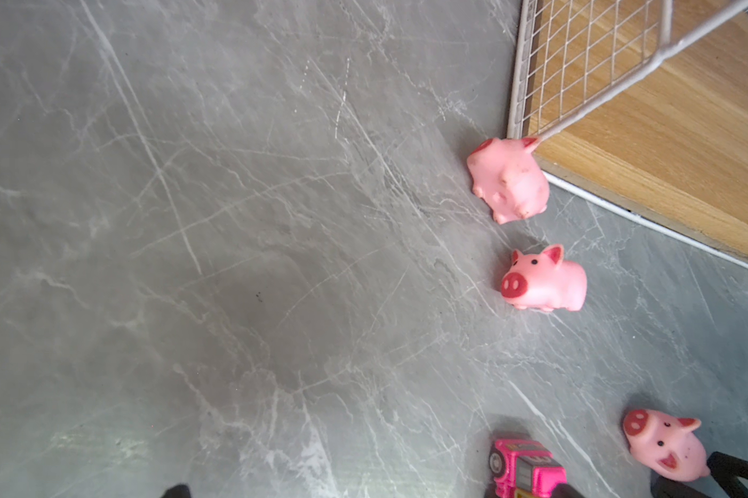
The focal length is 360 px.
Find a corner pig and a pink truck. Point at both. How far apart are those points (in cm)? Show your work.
Corner pig: pixel (543, 281), depth ≈ 17.7 cm
Pink truck: pixel (525, 470), depth ≈ 17.1 cm
Gap across the image ≈ 8.5 cm
Depth gap = 17.7 - 17.1 = 0.6 cm
Distance = sqrt(gap across the image^2 + depth gap^2) = sqrt(8.5^2 + 0.6^2) = 8.5 cm
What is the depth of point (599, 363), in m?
0.224
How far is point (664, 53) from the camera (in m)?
0.129
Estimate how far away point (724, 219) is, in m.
0.257
